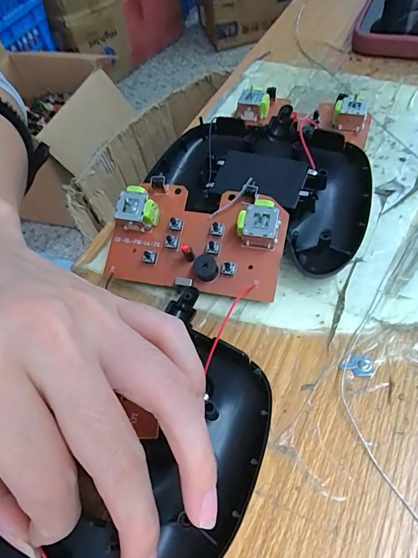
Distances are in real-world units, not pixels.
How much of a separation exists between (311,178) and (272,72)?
138mm

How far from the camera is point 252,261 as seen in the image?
0.646ft

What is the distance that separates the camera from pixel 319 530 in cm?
13.2

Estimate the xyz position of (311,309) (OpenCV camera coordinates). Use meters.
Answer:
(0.051, 0.017, 0.188)

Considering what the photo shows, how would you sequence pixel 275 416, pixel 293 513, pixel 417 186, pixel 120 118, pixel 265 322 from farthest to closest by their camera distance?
1. pixel 120 118
2. pixel 417 186
3. pixel 265 322
4. pixel 275 416
5. pixel 293 513

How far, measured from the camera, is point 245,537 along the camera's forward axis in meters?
0.133

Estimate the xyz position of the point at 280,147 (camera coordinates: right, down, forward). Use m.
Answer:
(0.044, -0.077, 0.243)

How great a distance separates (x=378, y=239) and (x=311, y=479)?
130mm

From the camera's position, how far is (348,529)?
0.131 m

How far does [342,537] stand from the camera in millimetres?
129

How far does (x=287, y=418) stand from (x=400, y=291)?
0.281 feet

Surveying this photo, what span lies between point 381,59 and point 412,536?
0.322 metres

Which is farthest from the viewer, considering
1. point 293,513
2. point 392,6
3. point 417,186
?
point 392,6

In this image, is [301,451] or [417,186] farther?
[417,186]

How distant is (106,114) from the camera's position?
130.3 cm

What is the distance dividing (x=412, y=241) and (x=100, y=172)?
0.635 metres

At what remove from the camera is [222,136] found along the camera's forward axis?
25.4cm

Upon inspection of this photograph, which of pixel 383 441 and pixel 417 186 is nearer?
pixel 383 441

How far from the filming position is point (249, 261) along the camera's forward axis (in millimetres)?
197

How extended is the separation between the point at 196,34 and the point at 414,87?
6.535 feet

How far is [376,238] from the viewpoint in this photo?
0.687ft

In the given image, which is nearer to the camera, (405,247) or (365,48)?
(405,247)

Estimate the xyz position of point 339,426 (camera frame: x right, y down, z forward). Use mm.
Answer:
(55, 64, 154)
